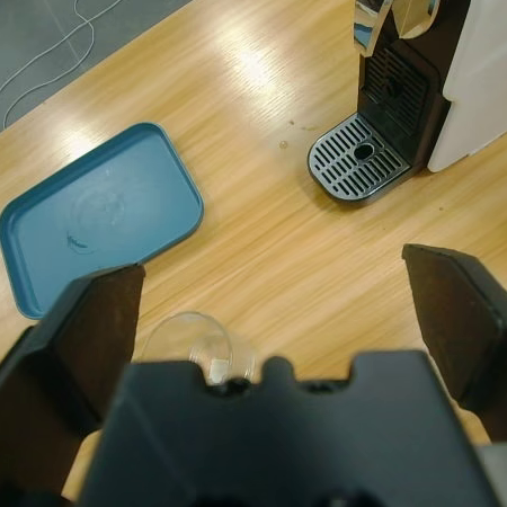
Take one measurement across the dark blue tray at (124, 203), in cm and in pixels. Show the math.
Actual span ≈ 24.1 cm
Opposite edges: (7, 270), (184, 167)
Apparent span = √((184 - 7)² + (270 - 167)²) = 205 px
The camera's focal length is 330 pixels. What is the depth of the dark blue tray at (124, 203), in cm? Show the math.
Distance = focal length × actual span / apparent span = 330 × 24.1 / 205 = 38.8 cm
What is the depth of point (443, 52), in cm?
20.6
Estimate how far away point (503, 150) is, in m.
0.329
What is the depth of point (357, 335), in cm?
30.9
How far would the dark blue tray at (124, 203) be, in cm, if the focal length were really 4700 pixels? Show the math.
Distance = focal length × actual span / apparent span = 4700 × 24.1 / 205 = 552.5 cm
